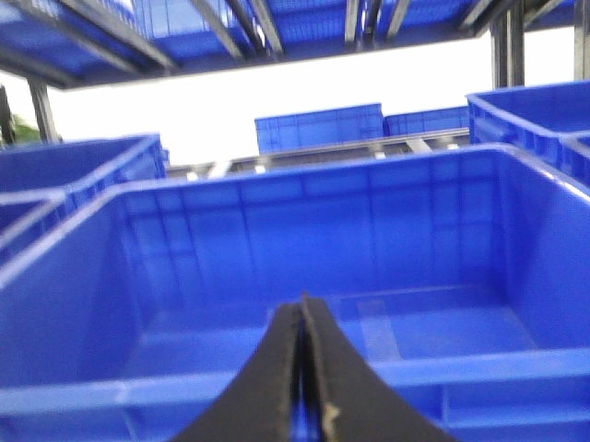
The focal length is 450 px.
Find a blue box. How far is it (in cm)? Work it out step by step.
Position in the image: (336, 126)
Edge pixels: (257, 136), (381, 120)
Size in the image = sqrt((381 - 257)**2 + (136 - 120)**2) = 125 px
Actual size ~ 42.7 cm
Depth = focal length * actual size / size in the image = 450 * 42.7 / 125 = 153.7 cm
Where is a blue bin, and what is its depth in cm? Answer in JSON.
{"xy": [445, 260], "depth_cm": 51.4}
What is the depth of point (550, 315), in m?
0.393
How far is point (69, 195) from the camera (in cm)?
51.4
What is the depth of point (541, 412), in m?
0.198
